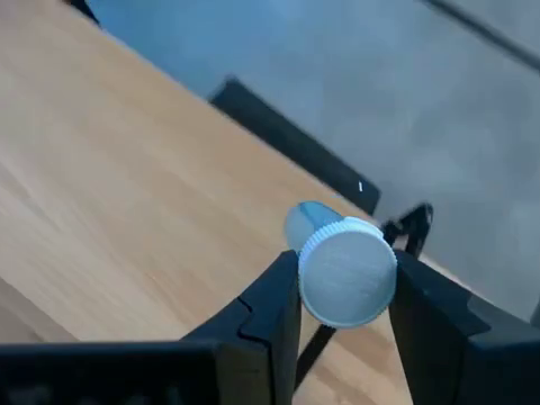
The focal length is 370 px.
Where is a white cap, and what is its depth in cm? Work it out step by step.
Position in the image: (348, 262)
Edge pixels: (298, 272), (396, 272)
Size in the image = 396 - 298 = 98 px
True size ~ 2.5 cm
Depth = focal length * true size / size in the image = 370 * 2.5 / 98 = 9.4 cm
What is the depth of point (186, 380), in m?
0.04
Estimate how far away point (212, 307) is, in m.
0.27
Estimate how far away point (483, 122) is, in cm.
144.6
